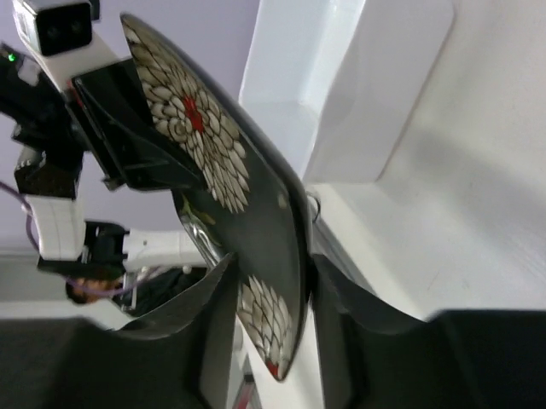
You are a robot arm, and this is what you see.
pixel <269, 51> depth value (inches):
28.0
pixel <301, 127> → pixel <269, 51> length (inches):
7.1
pixel <301, 127> observed depth (inches):
27.5
depth of pixel <78, 349> (inches):
1.3
pixel <334, 22> camera distance (inches):
26.2
